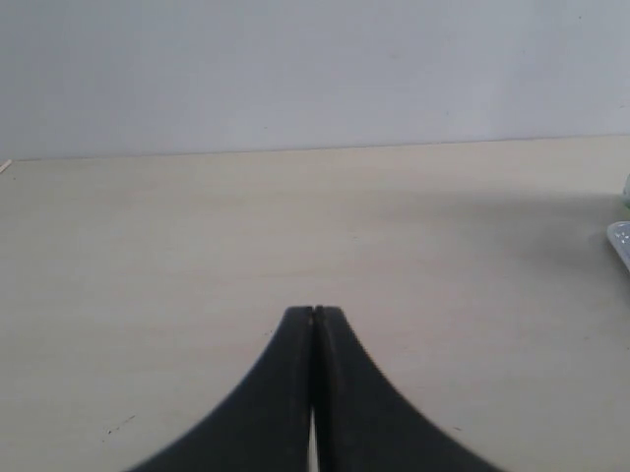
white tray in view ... 1
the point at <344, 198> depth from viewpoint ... 0.550 m
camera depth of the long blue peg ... long blue peg not found
